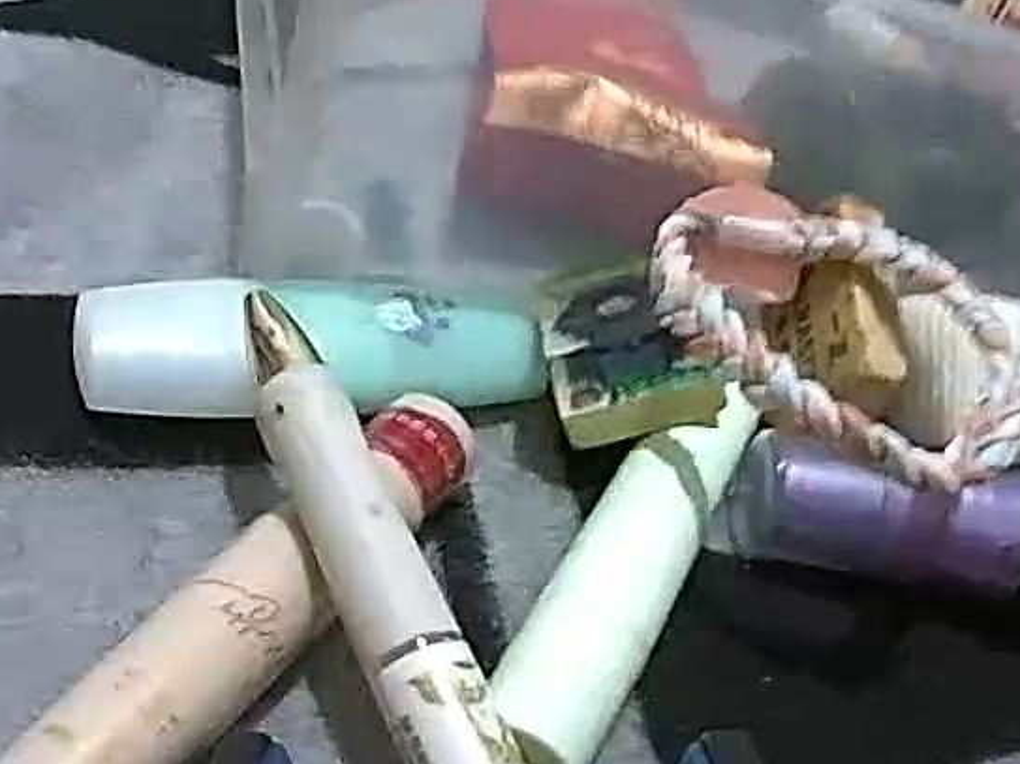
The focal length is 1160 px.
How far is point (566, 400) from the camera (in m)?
0.170
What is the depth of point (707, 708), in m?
0.152
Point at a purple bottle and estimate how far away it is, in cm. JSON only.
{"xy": [985, 534], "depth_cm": 16.4}
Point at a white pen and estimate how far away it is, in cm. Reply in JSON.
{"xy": [449, 721], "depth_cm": 11.8}
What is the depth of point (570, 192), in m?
0.178
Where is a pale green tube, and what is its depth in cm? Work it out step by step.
Pixel: (618, 609)
Endpoints: (560, 561), (667, 616)
Apparent span = √((667 − 560)² + (616 − 561)²) = 120 px
Real span ≈ 1.5 cm
Distance from the camera = focal length × real span / apparent span = 1160 × 1.5 / 120 = 14.5 cm
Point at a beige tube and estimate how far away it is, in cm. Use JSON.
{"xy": [168, 702], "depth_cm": 11.8}
